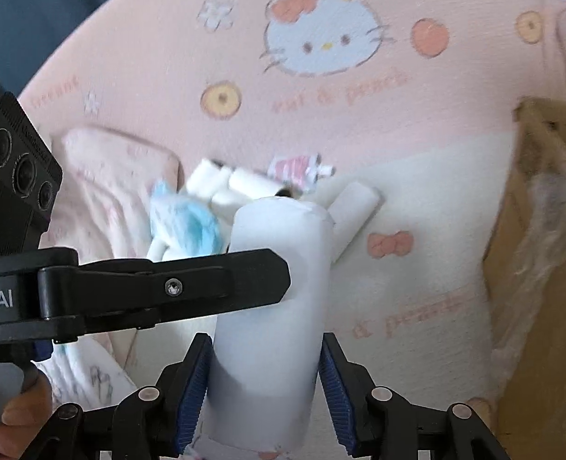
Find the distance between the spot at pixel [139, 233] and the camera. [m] 0.409 m
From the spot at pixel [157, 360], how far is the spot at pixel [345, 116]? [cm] 45.7 cm
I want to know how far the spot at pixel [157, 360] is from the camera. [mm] 315 mm
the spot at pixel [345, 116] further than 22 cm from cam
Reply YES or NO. YES
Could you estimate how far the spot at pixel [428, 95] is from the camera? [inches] 15.0 in
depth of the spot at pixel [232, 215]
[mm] 376 mm
